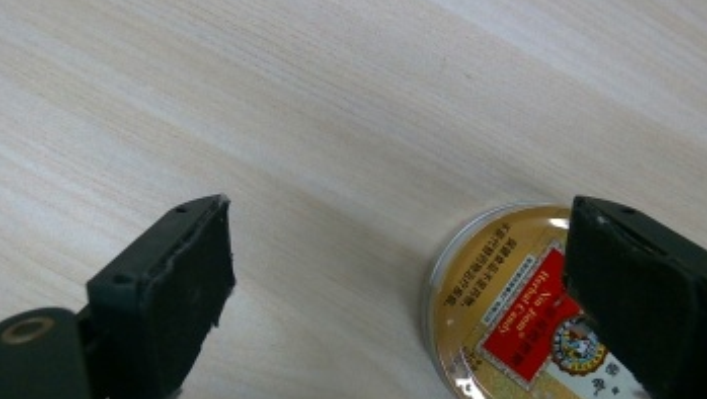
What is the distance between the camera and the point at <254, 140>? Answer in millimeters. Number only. 151
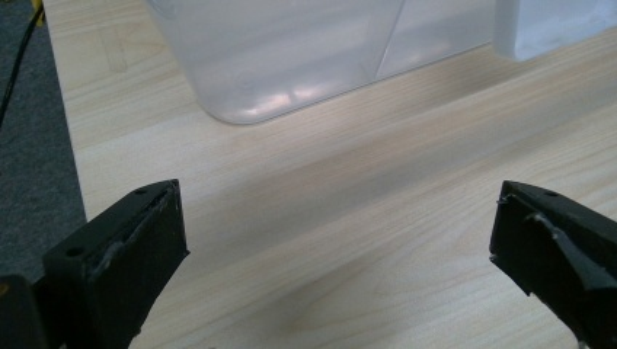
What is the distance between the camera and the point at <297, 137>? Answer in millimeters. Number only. 168
